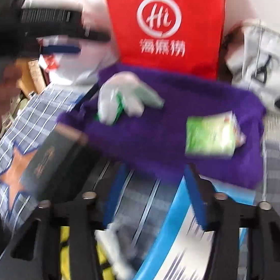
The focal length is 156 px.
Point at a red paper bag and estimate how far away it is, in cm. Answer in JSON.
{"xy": [166, 16], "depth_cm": 22.5}
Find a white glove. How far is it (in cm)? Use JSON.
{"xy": [123, 91], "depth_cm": 26.2}
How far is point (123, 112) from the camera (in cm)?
29.5
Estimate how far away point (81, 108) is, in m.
0.279
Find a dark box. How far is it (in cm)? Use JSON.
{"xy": [50, 157], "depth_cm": 18.5}
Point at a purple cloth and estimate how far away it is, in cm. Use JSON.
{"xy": [176, 111], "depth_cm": 28.8}
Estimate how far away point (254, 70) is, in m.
0.240
